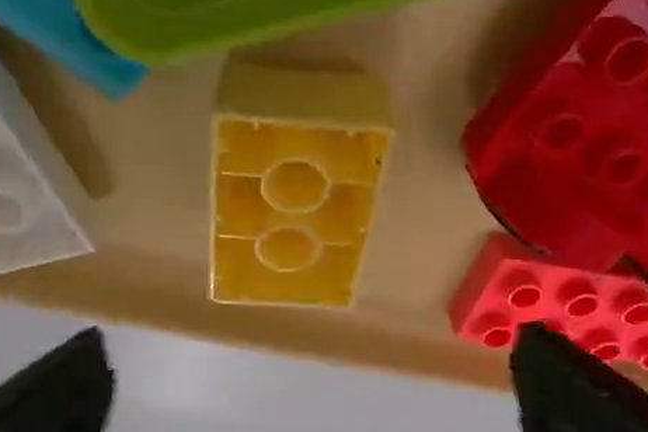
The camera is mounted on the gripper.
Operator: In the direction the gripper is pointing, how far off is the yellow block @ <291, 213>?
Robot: 2.2 cm.
